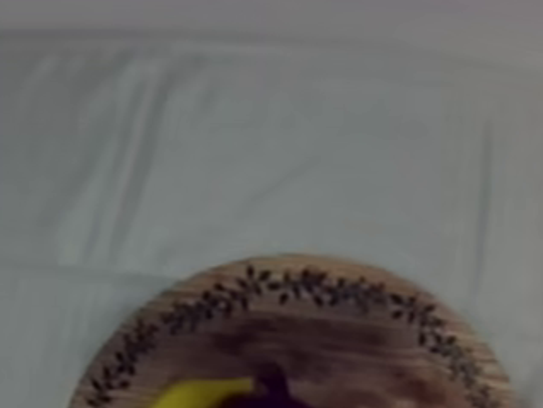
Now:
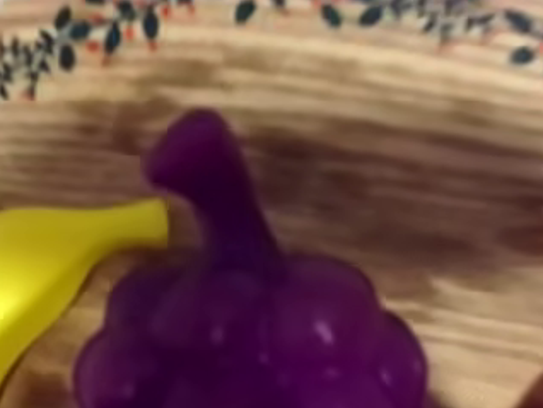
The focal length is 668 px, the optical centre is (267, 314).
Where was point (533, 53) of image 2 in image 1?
[402, 312]
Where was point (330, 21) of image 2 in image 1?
[318, 303]
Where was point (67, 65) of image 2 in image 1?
[208, 317]
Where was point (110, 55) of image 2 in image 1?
[227, 314]
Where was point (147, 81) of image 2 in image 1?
[243, 327]
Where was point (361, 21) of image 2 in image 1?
[330, 303]
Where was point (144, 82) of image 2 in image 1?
[241, 327]
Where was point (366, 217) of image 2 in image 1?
[331, 383]
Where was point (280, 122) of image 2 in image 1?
[297, 345]
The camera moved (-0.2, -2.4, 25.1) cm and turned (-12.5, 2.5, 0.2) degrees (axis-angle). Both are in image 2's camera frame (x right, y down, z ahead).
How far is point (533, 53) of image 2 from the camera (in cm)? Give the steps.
Same point in image 1: (402, 312)
Lens distortion: too large to triangulate
Depth: about 15.2 cm
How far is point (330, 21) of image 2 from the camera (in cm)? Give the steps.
Same point in image 1: (318, 303)
Lens distortion: too large to triangulate
Depth: about 15.8 cm
